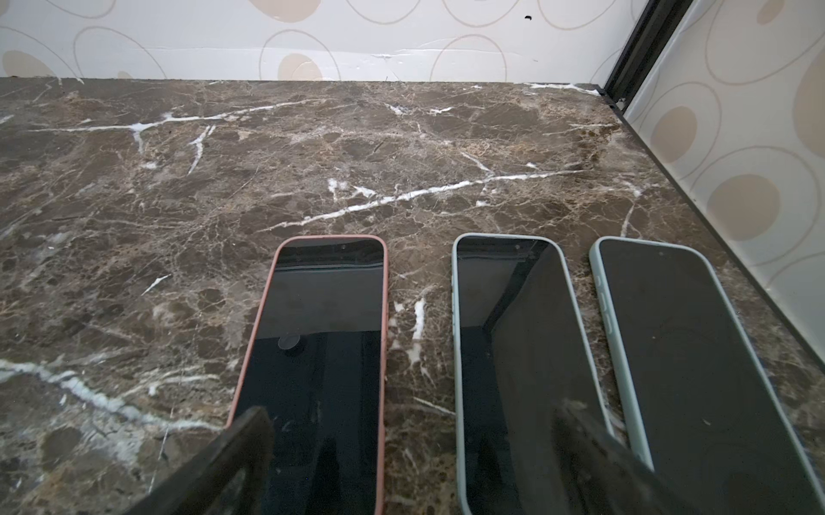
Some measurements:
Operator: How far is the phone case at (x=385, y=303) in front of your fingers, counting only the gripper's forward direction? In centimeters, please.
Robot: 8.4
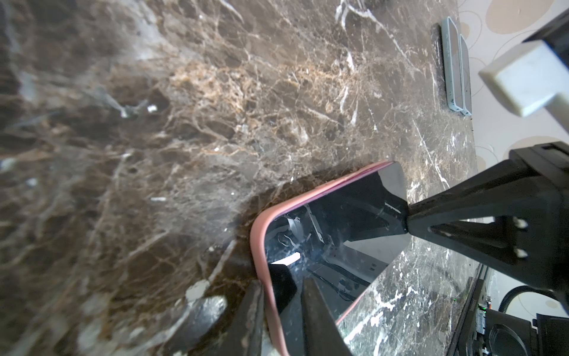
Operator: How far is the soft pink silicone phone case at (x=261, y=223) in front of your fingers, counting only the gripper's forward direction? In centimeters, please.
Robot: 1.3
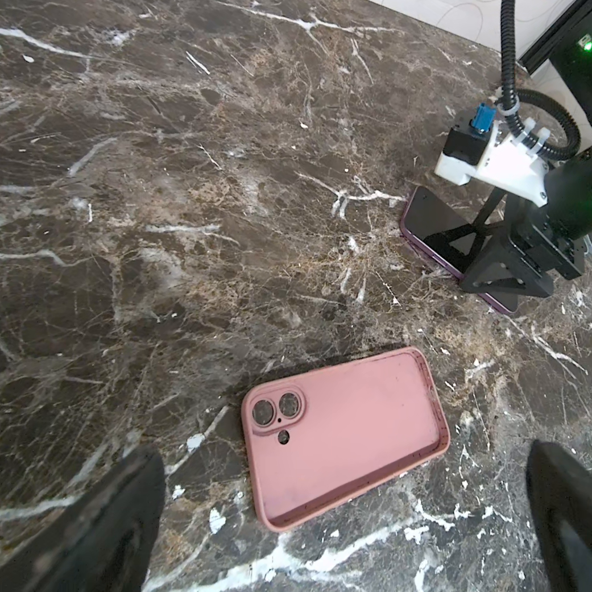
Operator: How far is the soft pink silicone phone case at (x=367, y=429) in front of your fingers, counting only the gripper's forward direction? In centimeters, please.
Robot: 12.3
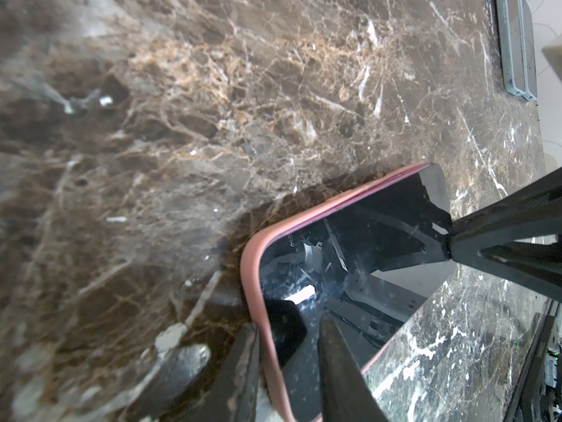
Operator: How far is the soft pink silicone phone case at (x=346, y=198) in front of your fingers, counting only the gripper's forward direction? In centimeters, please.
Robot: 4.4
